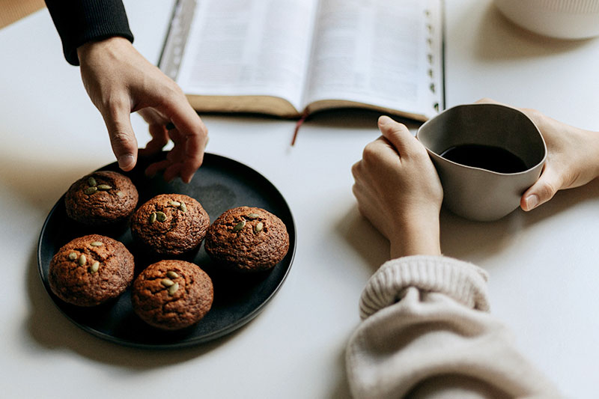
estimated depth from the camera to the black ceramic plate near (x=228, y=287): 54.5cm
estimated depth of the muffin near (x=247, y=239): 54.0cm
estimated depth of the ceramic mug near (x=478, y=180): 53.5cm
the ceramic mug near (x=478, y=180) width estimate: 10.3cm
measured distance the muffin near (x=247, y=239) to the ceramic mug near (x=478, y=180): 19.6cm
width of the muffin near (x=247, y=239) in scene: 6.9cm
